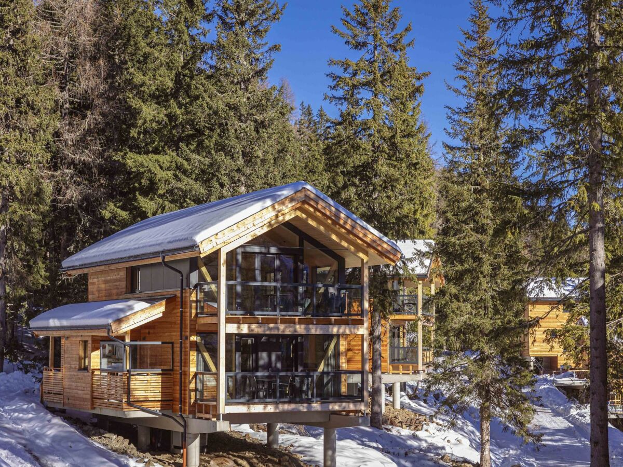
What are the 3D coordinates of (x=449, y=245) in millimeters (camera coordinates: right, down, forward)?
(5284, 446, 28203)

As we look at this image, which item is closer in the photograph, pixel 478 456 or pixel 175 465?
pixel 175 465

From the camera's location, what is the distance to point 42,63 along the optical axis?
101 feet

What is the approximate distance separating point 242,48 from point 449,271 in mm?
14753

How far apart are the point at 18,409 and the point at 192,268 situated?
8.01 meters

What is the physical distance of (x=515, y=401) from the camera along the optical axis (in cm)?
2755

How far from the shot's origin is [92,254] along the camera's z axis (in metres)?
24.6

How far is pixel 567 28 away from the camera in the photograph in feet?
59.9

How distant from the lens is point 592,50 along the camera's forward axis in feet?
57.6

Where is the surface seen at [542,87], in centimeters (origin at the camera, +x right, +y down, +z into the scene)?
(576, -365, 1842)

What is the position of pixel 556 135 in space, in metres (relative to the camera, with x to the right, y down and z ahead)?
(6.05, -2.42, 18.27)

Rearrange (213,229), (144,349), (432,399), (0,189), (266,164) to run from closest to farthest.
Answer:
(213,229) < (144,349) < (0,189) < (266,164) < (432,399)

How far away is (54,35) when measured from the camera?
109 feet

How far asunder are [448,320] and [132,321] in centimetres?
1264

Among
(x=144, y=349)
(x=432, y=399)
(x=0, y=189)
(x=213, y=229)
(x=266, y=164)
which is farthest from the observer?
(x=432, y=399)

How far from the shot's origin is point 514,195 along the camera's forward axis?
59.9 ft

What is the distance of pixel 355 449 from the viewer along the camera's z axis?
26.1 m

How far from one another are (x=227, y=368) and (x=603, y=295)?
9.61 meters

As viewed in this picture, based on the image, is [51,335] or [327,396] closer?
[327,396]

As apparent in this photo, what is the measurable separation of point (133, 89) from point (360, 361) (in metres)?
18.8

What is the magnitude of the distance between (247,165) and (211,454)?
15.2 meters

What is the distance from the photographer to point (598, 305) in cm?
1755

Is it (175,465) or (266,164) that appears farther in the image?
(266,164)
